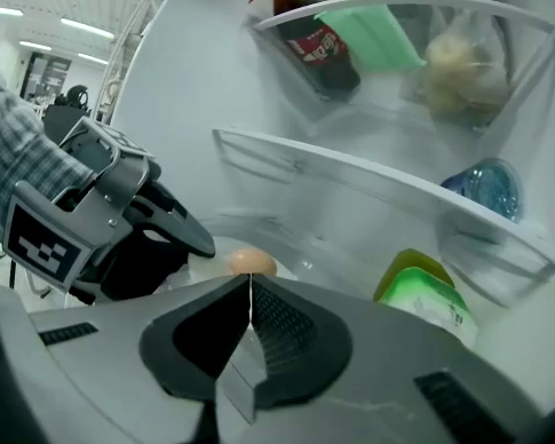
From where this photo was taken, how far away is the egg @ <251, 262> in m?
Answer:
0.196
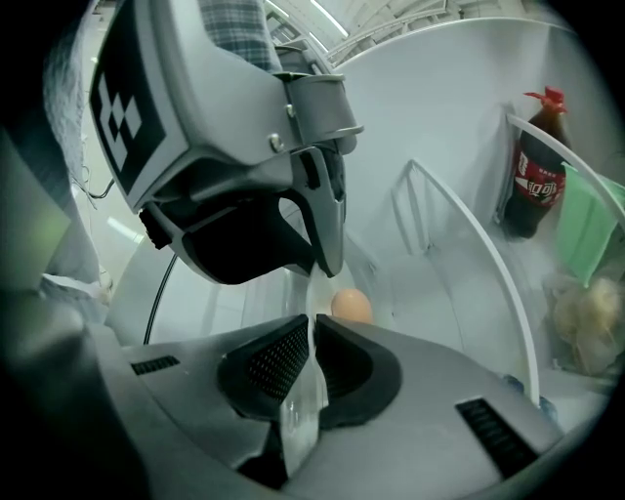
From where this photo was taken, how far away is the point at <382, 274> in m?
Answer:
0.398
